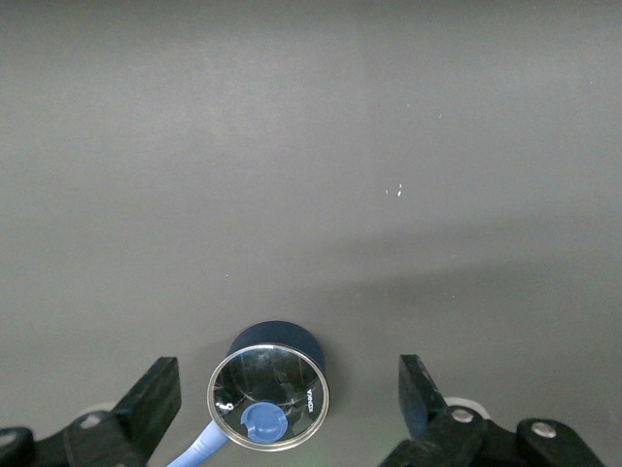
Is the spot at (264, 405) more in the foreground than the spot at (398, 255)? Answer in JSON. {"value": true}
How long would a straight line from the spot at (264, 405) to the spot at (255, 75) be? Measure in cm. Answer in JSON. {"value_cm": 44.1}
Is the spot at (255, 75) less than 94 centimeters out from the lens? Answer in JSON. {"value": true}
Using depth, how far is the spot at (569, 17) from the spot at (398, 255)? Measure in cm. Answer in JSON. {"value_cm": 39.0}
How far does the camera sit from the spot at (527, 167)? Measure in cm. Answer in JSON. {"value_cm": 54.1}
Can you tell if the spot at (436, 242) is more than 90 centimeters away from the camera? Answer in JSON. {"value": false}
Estimate the distance from the camera to the spot at (569, 17). Measure in cm. Answer in JSON. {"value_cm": 49.7}
